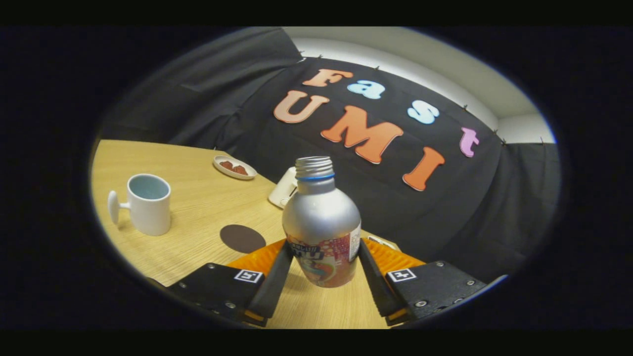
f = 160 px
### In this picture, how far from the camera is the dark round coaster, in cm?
28.4 centimeters

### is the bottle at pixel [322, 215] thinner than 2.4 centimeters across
no

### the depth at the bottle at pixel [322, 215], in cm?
10.6 centimeters

